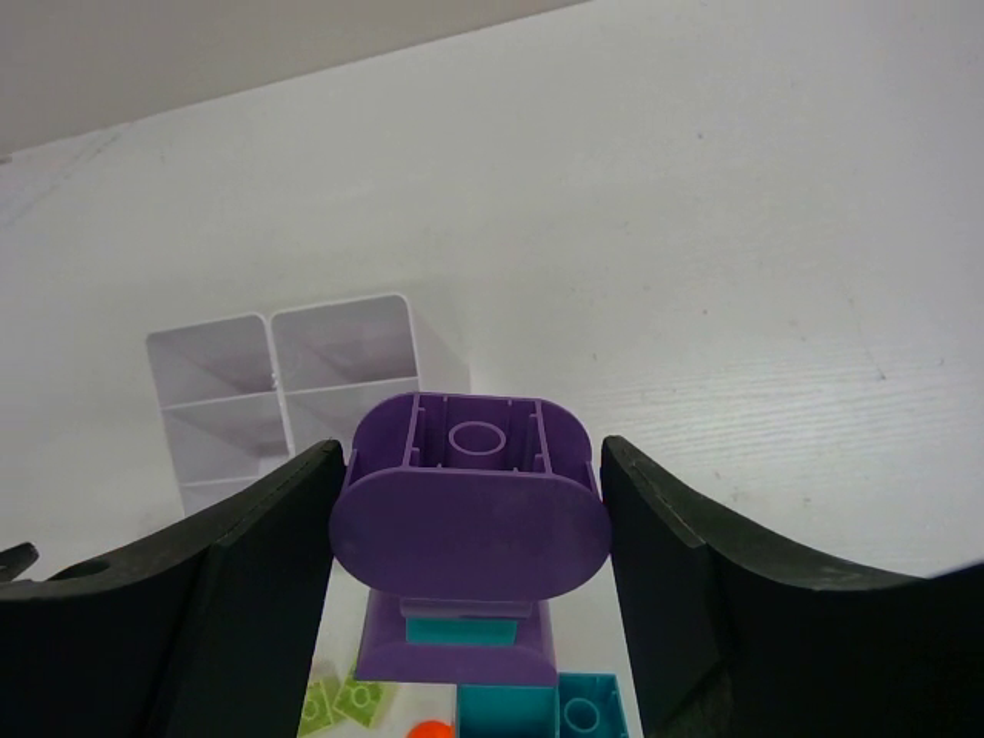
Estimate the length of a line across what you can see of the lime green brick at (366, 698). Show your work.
Physical size ≈ 3.4 cm
Opposite edges: (341, 686), (385, 708)
Size in the image = √((385 − 341)² + (708 − 686)²) = 49 px
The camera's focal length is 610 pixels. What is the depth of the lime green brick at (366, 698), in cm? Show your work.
Distance from the camera = focal length × physical size ÷ size in the image = 610 × 3.4 ÷ 49 = 42.3 cm
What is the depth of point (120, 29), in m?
0.562
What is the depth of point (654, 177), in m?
0.491
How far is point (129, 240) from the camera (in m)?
0.624
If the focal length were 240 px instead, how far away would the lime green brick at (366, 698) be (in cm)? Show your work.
Distance from the camera = focal length × physical size ÷ size in the image = 240 × 3.4 ÷ 49 = 16.7 cm
